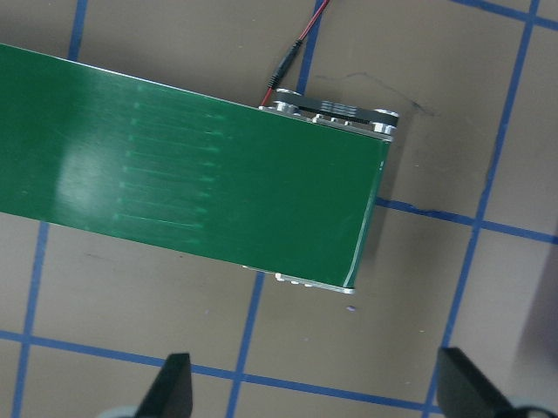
* **point (x=143, y=333) behind point (x=53, y=186) (depth):** 0.10 metres
* **point (x=143, y=333) / point (x=417, y=30) distance:** 0.46 metres
* **point (x=476, y=280) depth:** 0.49 metres
* **camera-to-point (x=200, y=50) distance:** 0.43 metres
* **distance point (x=445, y=28) to point (x=476, y=280):** 0.30 metres
* **point (x=437, y=94) distance from lens:** 0.46 metres
* **distance from camera to point (x=445, y=28):** 0.45 metres
* **true distance point (x=53, y=186) to point (x=437, y=94):** 0.41 metres
